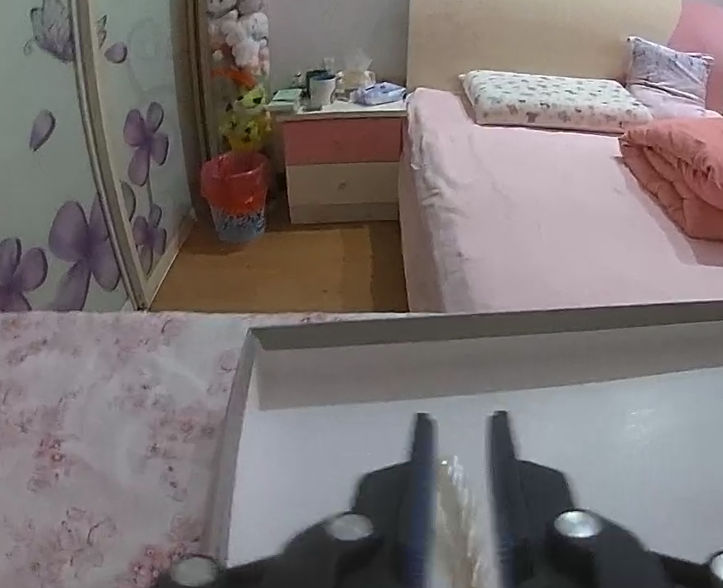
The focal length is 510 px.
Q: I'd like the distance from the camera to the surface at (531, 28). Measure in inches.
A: 69.3 inches.
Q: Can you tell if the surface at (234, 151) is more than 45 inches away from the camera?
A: yes
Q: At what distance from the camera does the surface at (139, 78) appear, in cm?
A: I'd say 145.9 centimeters.
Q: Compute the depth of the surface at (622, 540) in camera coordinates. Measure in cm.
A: 6.5 centimeters.
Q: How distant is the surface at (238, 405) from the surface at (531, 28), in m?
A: My estimate is 2.030 meters.
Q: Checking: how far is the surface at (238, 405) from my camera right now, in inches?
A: Close to 8.6 inches.
